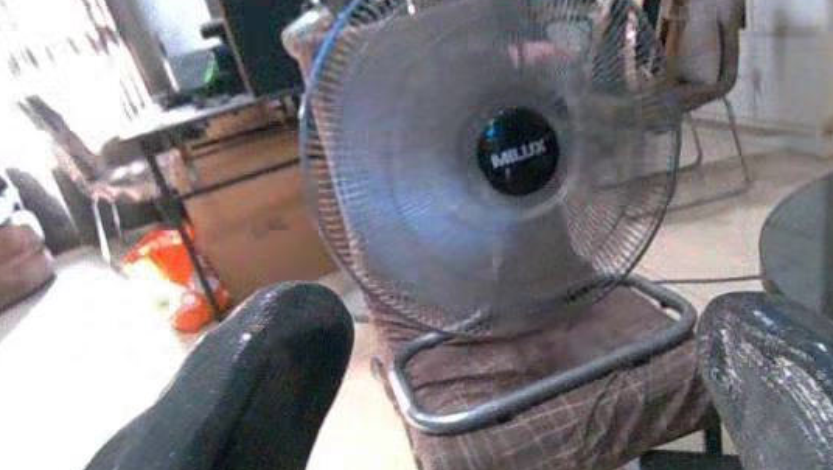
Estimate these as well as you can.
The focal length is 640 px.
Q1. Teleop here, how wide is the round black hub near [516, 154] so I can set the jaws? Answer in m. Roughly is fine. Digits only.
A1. 0.09

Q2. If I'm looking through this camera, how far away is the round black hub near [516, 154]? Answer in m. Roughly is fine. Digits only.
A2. 0.69

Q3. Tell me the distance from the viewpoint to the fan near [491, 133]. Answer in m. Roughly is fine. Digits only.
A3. 0.69

